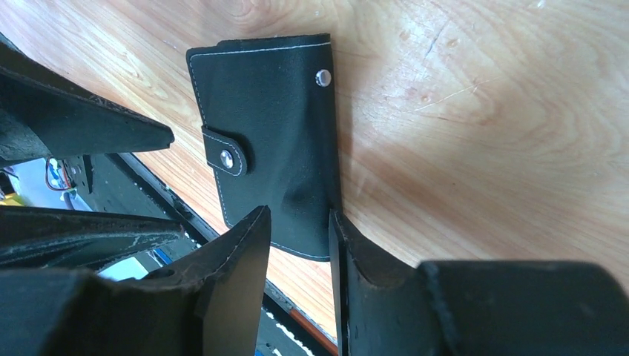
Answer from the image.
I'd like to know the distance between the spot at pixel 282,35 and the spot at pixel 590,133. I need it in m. 0.118
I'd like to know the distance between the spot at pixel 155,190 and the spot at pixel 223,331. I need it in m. 0.261
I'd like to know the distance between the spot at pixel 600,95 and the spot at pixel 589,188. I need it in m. 0.028
